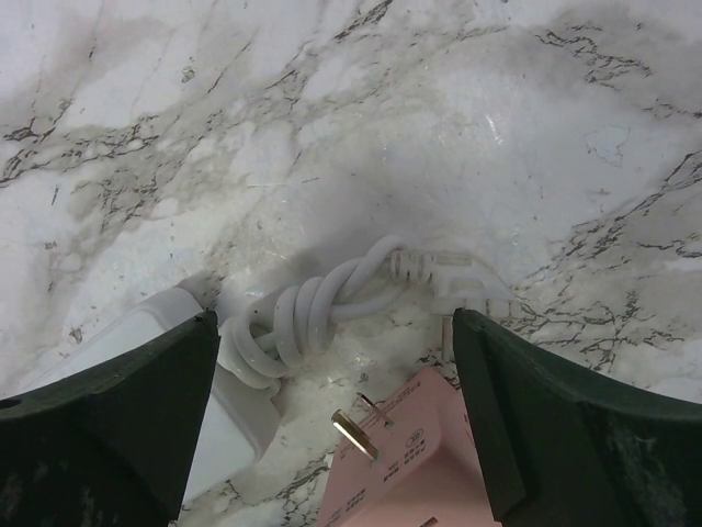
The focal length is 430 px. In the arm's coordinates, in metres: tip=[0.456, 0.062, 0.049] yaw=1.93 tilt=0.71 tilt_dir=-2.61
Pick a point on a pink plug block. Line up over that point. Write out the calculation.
Pink plug block: pixel (439, 472)
Going straight down, the gripper lands at: (343, 313)
Gap right in the image ≈ 0.035 m
Gap up in the image ≈ -0.039 m
Image right, in the arm's axes = (cos(yaw), sin(yaw)) = (cos(1.93), sin(1.93)) = (-0.352, 0.936)
Image up, in the arm's axes = (-sin(yaw), cos(yaw)) = (-0.936, -0.352)
Move = gap right × image right + gap up × image up = 0.035 × (-0.352, 0.936) + (-0.039) × (-0.936, -0.352) = (0.024, 0.046) m
Goal = tip + move = (0.456, 0.062) + (0.024, 0.046) = (0.480, 0.108) m
Distance to move = √(0.024² + 0.046²) = 0.052 m
Lined up already (within 0.02 m)? 0.052 ≥ 0.02, so no
